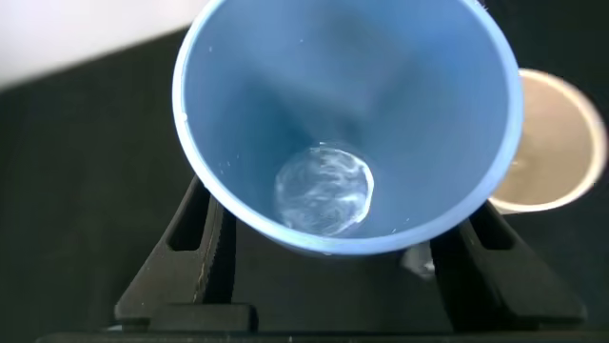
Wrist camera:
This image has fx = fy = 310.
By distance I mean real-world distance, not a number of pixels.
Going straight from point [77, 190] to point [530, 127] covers 38 centimeters.
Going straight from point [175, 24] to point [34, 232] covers 26 centimeters.
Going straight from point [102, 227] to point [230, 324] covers 28 centimeters.
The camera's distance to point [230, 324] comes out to 6 centimeters.
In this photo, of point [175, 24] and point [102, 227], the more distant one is point [175, 24].
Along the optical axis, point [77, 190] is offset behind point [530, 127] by 13 centimeters.
